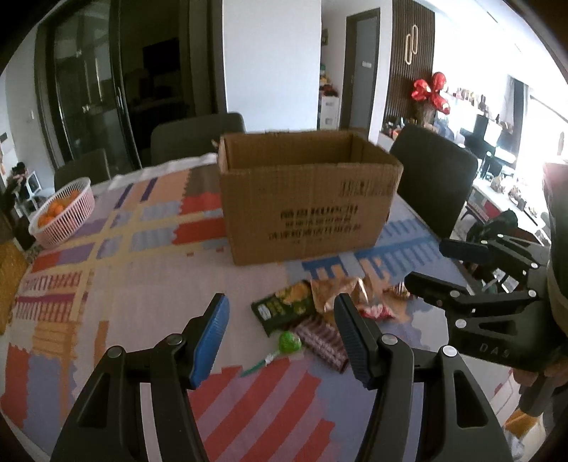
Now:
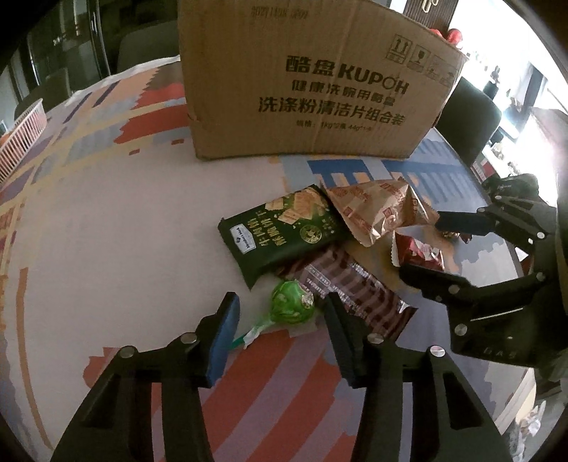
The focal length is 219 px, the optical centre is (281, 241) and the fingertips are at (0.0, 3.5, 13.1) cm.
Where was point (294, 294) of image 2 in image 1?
[289, 337]
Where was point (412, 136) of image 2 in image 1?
[372, 232]
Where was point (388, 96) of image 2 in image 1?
[345, 216]
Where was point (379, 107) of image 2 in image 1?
[341, 223]
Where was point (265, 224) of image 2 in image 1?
[275, 304]
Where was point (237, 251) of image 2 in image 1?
[262, 319]
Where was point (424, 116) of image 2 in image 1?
[376, 218]
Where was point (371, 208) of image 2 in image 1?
[331, 293]
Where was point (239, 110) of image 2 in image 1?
[258, 240]
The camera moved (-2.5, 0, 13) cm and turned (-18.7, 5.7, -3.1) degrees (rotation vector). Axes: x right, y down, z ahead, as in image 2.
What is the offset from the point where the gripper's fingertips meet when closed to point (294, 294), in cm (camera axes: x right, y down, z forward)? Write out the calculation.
In image 1: (289, 337)
Lens distortion: too large to triangulate
Depth by eye ≈ 11.2 cm
Right of the camera = (x - centre x) * depth / focal length = (294 - 281) * 11.2 / 219 = 0.7 cm
Down from the camera = (y - centre y) * depth / focal length = (294 - 241) * 11.2 / 219 = 2.7 cm
Offset = (right, down, depth) - fingertips = (0.7, 2.7, 11.2) - (0.0, 3.5, 13.1) = (0.7, -0.8, -1.9) cm
Would the fingertips close on that exact spot? maybe
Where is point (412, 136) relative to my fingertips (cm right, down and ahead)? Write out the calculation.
In image 1: (372, 232)
Lens distortion: too large to triangulate
Depth by eye ≈ 17.9 cm
Right of the camera ≈ 13.8 cm
Down from the camera ≈ -11.0 cm
Offset = (right, down, depth) - fingertips = (13.8, -11.0, 17.9) - (0.0, 3.5, 13.1) = (13.8, -14.5, 4.8) cm
Would the fingertips close on that exact spot? no
